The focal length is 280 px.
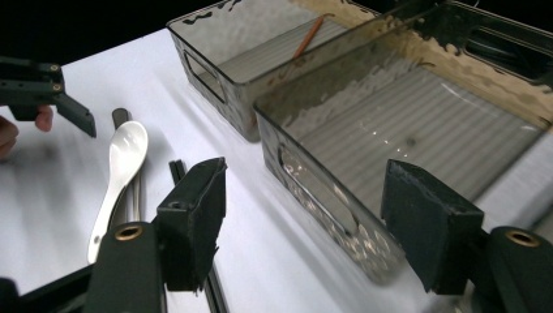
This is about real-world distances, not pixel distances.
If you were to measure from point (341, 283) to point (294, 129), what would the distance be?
0.142 m

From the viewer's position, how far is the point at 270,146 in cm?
23.4

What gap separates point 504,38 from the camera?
28.1 centimetres

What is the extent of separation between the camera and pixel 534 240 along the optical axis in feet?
0.200

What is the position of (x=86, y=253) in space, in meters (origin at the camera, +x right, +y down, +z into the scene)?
(-0.160, 0.082, 0.237)

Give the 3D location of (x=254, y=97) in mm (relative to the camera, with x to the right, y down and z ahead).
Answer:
(-19, -52, 250)

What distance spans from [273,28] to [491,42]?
26.3 cm

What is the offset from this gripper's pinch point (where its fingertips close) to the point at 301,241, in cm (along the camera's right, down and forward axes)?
(1.2, 6.2, 11.4)

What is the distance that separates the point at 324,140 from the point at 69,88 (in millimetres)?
352

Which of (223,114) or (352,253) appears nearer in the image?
(352,253)

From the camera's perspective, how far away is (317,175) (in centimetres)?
18.8

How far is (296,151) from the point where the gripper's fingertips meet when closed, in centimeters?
8.5

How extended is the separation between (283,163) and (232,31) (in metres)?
0.229

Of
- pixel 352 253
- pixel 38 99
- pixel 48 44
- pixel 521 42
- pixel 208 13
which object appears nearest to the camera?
pixel 352 253

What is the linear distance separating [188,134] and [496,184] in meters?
0.299

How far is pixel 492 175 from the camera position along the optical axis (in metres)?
0.250

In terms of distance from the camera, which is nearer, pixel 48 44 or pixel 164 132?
pixel 164 132

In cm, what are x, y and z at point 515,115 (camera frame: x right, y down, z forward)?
(24.8, -4.3, 29.1)

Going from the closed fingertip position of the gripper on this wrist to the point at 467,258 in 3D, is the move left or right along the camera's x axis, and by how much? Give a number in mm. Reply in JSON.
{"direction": "right", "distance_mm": 38}

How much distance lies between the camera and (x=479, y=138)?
0.276 meters

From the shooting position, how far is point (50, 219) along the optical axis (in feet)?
0.853

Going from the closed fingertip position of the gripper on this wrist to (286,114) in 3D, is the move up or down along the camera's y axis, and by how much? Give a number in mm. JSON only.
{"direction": "up", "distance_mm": 45}

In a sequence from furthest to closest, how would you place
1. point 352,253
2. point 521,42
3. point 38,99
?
point 521,42
point 38,99
point 352,253

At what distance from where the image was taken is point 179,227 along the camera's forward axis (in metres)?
0.067

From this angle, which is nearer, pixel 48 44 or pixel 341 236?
pixel 341 236

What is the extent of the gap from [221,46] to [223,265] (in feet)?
0.912

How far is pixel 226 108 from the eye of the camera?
0.298 metres
